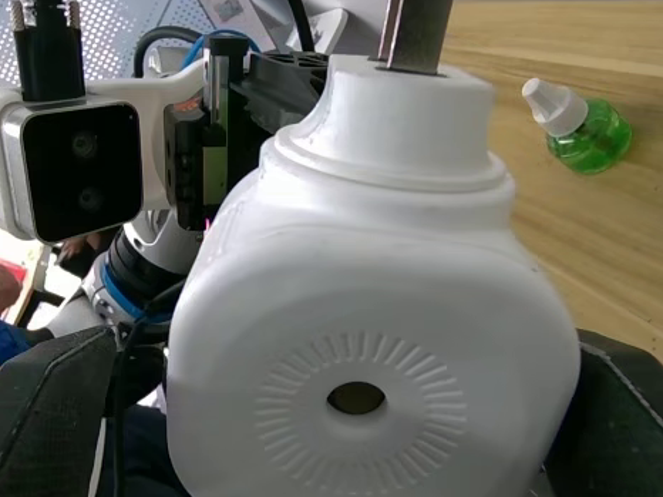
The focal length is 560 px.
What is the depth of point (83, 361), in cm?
8.8
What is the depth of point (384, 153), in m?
0.069
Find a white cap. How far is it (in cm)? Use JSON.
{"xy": [569, 123], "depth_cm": 36.6}
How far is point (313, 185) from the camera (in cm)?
7.2
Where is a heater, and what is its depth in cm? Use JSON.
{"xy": [363, 370], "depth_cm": 7.8}
